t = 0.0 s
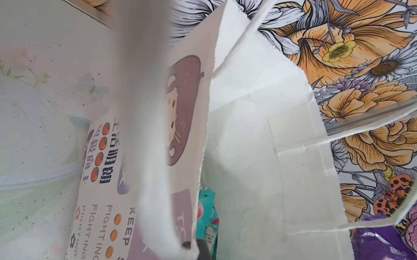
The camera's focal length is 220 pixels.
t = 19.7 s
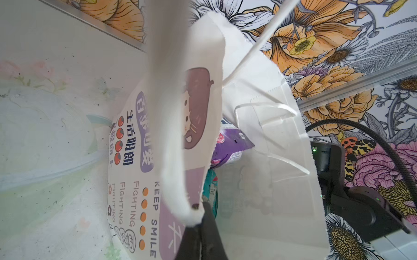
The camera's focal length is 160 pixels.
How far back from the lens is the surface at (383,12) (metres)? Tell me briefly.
Close to 0.378 m.
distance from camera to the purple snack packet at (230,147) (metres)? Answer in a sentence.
The purple snack packet at (230,147) sits about 0.192 m away.
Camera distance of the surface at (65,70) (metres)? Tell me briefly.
Close to 0.264 m.
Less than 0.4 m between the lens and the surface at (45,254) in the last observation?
Yes
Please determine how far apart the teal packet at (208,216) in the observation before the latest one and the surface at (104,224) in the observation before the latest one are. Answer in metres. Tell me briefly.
Approximately 0.115 m.
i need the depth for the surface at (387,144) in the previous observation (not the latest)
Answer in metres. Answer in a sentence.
It's about 0.701 m away.
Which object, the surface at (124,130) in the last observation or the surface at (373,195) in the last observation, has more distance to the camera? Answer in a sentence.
I'd go with the surface at (373,195) in the last observation.
